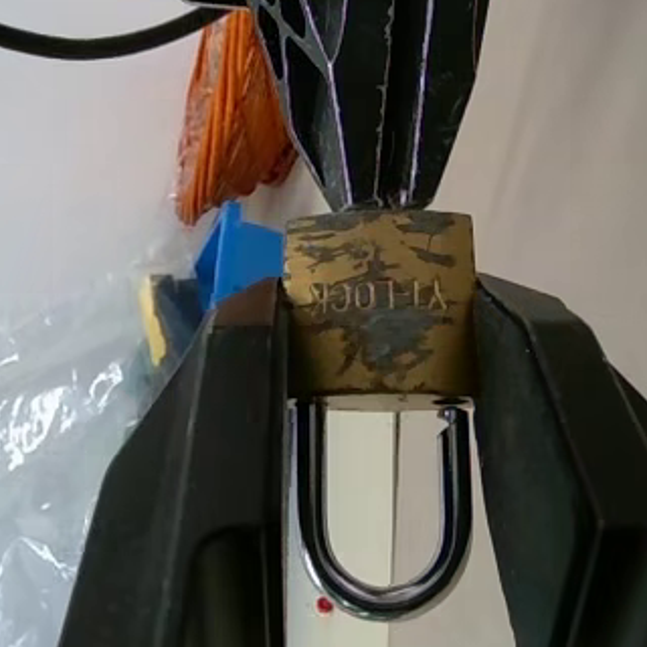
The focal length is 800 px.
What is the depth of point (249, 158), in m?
0.55
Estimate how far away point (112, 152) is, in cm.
70.7
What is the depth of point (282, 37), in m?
0.11
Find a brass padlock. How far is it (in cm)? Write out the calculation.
Pixel: (379, 308)
Opposite edges: (378, 392), (381, 210)
Size in the image = √((381 - 378)² + (392 - 210)²) = 182 px
Physical size ≈ 2.2 cm
Depth = focal length × physical size / size in the image = 800 × 2.2 / 182 = 9.7 cm
